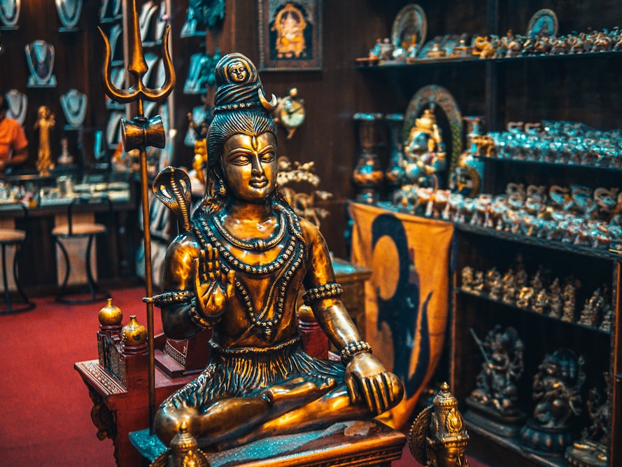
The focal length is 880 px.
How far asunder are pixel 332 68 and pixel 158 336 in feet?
7.96

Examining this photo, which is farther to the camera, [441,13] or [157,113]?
[157,113]

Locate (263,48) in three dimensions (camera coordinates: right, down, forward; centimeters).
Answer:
(-26, -102, 482)

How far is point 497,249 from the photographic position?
4446 mm

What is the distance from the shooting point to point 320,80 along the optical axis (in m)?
5.04

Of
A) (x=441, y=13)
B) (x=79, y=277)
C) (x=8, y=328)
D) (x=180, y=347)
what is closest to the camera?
(x=180, y=347)

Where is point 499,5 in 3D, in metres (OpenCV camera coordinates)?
(0.93, -1.13, 4.34)

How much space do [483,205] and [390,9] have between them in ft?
5.04

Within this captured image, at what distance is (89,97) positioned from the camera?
9.36 meters

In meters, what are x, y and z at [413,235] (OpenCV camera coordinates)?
(0.54, 0.01, 4.58)

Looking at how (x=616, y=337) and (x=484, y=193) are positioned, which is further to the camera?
(x=484, y=193)

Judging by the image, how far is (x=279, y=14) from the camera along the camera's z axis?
4831mm

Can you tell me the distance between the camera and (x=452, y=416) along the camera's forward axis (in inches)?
95.9

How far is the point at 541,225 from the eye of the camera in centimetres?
389

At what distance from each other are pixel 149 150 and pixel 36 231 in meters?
1.15

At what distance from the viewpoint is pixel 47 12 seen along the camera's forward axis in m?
9.12

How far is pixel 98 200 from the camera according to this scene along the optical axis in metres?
7.36

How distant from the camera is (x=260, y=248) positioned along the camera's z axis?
2.54 meters

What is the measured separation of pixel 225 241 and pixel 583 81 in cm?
231

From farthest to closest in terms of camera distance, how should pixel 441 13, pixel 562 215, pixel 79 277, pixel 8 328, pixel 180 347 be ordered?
pixel 79 277 → pixel 8 328 → pixel 441 13 → pixel 562 215 → pixel 180 347

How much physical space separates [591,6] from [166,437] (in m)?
2.83

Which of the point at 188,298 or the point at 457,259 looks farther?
the point at 457,259

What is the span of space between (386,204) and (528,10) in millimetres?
1351
